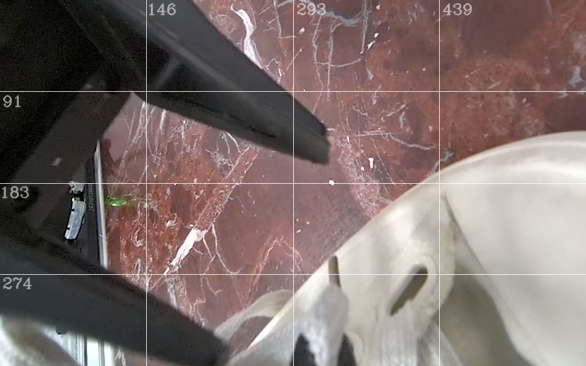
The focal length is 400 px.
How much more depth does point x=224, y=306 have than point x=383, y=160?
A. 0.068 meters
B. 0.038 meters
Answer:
A.
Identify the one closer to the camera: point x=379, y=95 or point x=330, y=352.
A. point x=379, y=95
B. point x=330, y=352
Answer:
B.
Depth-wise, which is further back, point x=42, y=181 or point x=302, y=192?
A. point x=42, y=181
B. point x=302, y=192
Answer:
B.
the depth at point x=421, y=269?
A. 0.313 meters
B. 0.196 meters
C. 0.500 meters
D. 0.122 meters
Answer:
D.
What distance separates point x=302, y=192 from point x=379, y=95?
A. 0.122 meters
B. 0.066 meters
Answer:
B.
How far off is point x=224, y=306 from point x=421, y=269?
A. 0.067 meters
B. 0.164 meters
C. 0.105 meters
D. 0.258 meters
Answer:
B.
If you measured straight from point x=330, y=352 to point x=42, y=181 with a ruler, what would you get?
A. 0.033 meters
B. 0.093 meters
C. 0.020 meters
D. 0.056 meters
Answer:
B.
